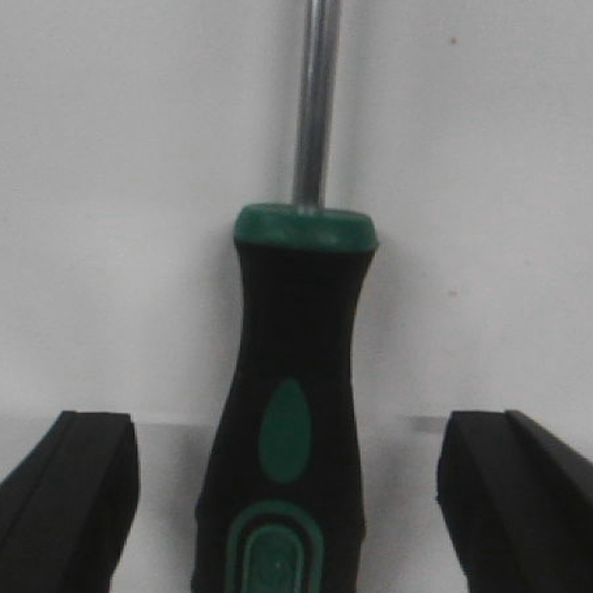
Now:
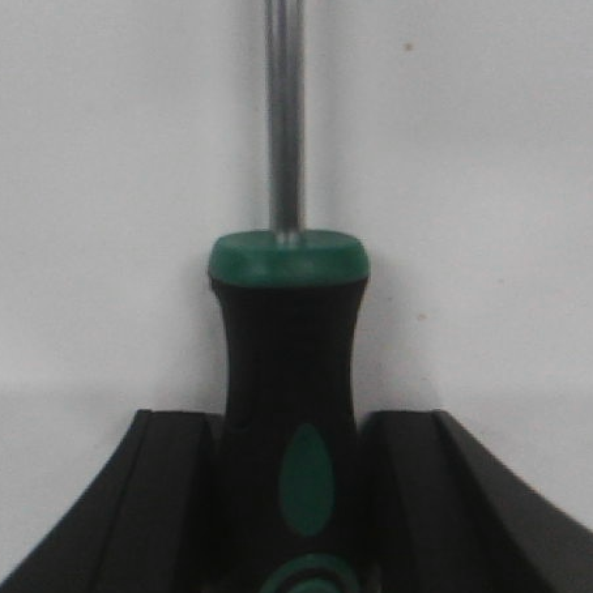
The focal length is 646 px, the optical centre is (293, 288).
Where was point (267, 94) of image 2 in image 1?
[298, 110]
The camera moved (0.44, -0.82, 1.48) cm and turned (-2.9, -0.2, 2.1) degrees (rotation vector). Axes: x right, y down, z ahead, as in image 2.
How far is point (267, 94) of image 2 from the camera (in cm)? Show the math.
Match in image 1: (298, 110)
Lens distortion: small
Without the rotation = (298, 110) rotated by (2.9, 0.2, -2.1) degrees = (293, 74)
Shift in x = 293 − 267 = 26 px
Pixels from centre = 293 − 293 = 0 px
Depth = (focal length × move right − pixels from centre × move ahead) ÷ shift = (646 × 0.44 − 0 × 1.48) ÷ 26 = (284.24 − 0) ÷ 26 = 284.24 ÷ 26 = 10.9 cm
